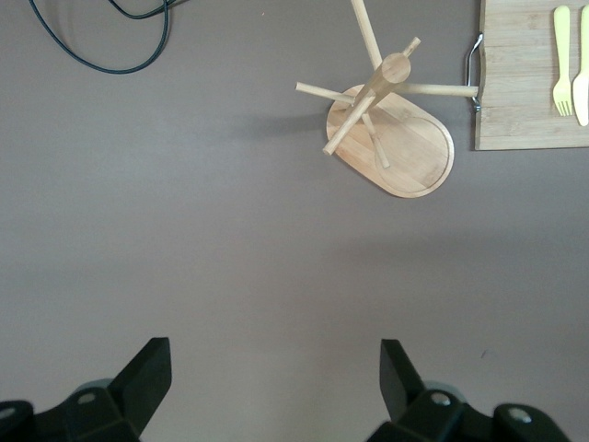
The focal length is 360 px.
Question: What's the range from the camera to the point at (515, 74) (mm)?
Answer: Roughly 546mm from the viewpoint.

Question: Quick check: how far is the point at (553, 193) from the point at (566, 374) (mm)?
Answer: 328mm

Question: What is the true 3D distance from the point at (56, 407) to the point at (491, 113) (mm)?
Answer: Just about 630mm.

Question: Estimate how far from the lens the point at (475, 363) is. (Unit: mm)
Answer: Estimated at 636mm.

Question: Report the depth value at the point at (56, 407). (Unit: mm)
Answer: Approximately 107mm.

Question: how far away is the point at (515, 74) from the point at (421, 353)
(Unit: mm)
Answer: 485mm or so.

